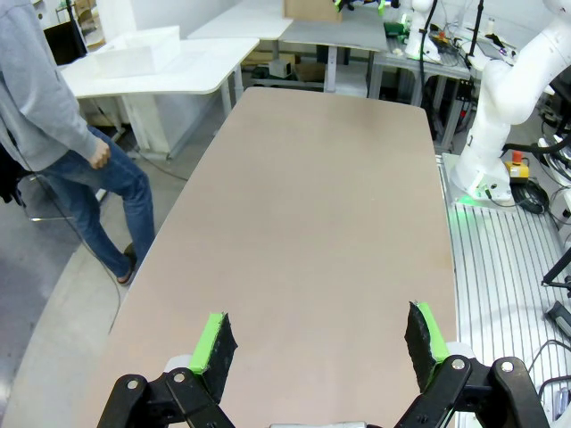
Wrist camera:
- How far is the surface at <216, 300> from where the picture was taken?
Options: 54 centimeters | 93 centimeters
- 54 centimeters
- How far is the surface at <335, 160> from where the picture was taken?
Options: 150 centimeters | 42 centimeters | 22 centimeters | 79 centimeters
- 79 centimeters
- How far is the surface at <176, 102> from where the picture was taken?
Options: 361 centimeters | 79 centimeters | 218 centimeters | 132 centimeters
- 218 centimeters
- How far is the surface at <201, 374> from where the picture was taken?
Options: 38 centimeters | 9 centimeters | 19 centimeters
- 9 centimeters
- How far is the surface at <172, 102> from where the picture was taken?
Options: 903 centimeters | 439 centimeters | 1857 centimeters | 214 centimeters
- 214 centimeters
